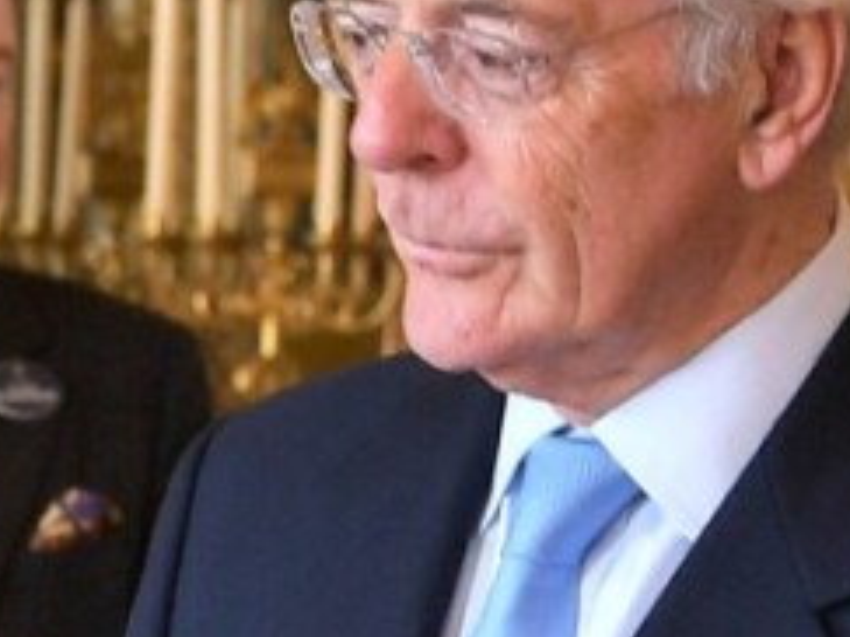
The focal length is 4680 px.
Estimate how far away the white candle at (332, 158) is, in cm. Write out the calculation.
Edges: (334, 94), (327, 242)
Real size ≈ 15.7 cm
Size in the image = √((334 − 327)² + (242 − 94)²) = 148 px
Depth = focal length × real size / size in the image = 4680 × 15.7 / 148 = 496.5 cm
